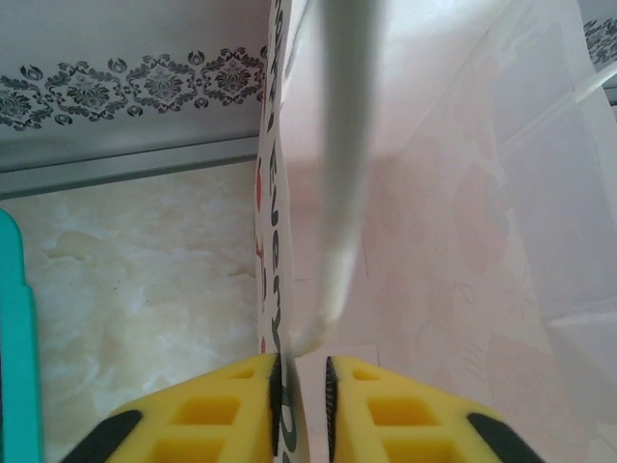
Estimate the camera's range to the spot at 580,449.
Answer: 13.5cm
Give the depth of the spot at 532,84 relative to the camera.
Answer: 15.6cm
Compute the depth of the spot at 457,113 in camera coordinates.
Answer: 21.3cm
how far away is the spot at 561,126 from the camera in this shot
Answer: 14.1cm
I want to know how far the spot at 457,113 is from the spot at 532,84.
Answer: 5.8cm
From where this photo was taken, how far away is the spot at 394,29?
Answer: 18.3cm
Where along the depth axis is the spot at 472,311, counting from the camera?
Answer: 20.1cm
Could you tell me how far apart the spot at 561,126 and the spot at 371,225 really are?
Answer: 22.4cm
